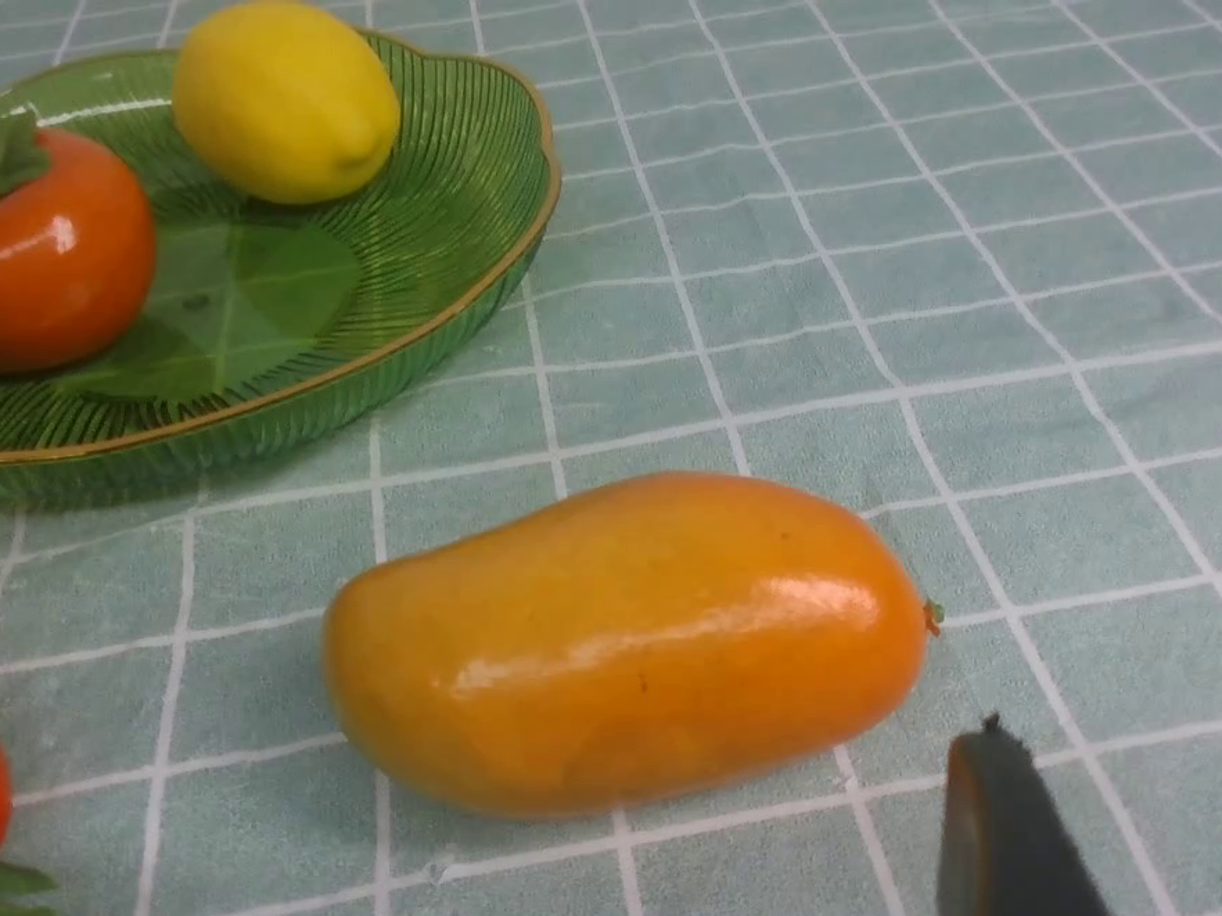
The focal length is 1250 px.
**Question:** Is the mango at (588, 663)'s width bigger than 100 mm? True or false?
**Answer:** false

